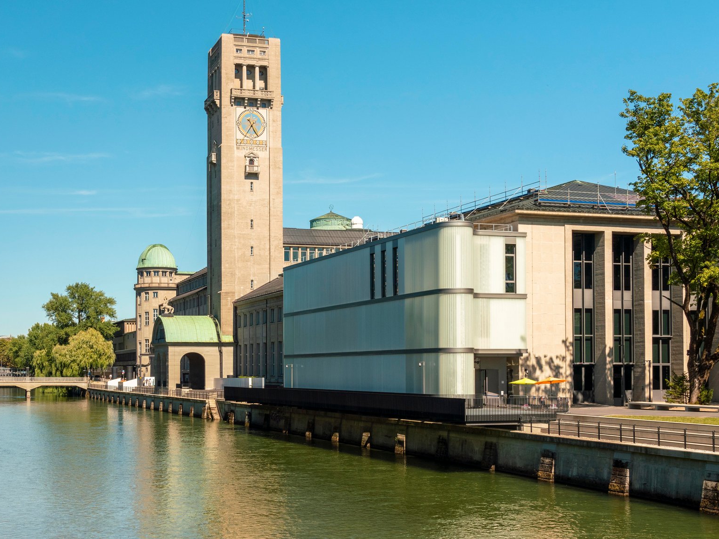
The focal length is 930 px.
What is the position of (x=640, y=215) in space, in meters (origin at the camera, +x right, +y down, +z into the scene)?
(20.77, -3.99, 67.89)

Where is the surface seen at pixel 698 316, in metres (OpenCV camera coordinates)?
(21.42, 2.94, 57.92)

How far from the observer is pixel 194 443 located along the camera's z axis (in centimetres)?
6877

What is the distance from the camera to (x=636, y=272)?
68146 millimetres

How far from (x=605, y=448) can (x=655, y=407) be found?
20500mm

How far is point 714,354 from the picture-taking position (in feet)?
192

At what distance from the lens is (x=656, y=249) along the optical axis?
5928 centimetres

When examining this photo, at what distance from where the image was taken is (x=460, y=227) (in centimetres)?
5022

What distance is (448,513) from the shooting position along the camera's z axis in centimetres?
3668

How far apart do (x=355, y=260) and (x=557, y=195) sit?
17.4 m

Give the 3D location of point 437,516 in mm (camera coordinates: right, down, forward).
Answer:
(3073, 9691, 36259)

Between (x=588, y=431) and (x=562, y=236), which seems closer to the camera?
(x=588, y=431)

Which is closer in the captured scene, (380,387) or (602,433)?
(602,433)

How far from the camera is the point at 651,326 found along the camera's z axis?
6798 cm

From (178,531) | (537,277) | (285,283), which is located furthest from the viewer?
(285,283)

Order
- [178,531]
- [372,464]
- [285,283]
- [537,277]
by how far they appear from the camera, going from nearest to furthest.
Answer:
1. [178,531]
2. [372,464]
3. [537,277]
4. [285,283]

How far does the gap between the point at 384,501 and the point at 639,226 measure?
121 ft

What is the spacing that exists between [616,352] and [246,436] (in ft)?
96.0

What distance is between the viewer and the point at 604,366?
218ft

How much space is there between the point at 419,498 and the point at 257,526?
796cm

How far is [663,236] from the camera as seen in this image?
59082mm

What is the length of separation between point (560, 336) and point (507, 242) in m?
15.5

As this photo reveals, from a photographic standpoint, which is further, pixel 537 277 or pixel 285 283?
pixel 285 283
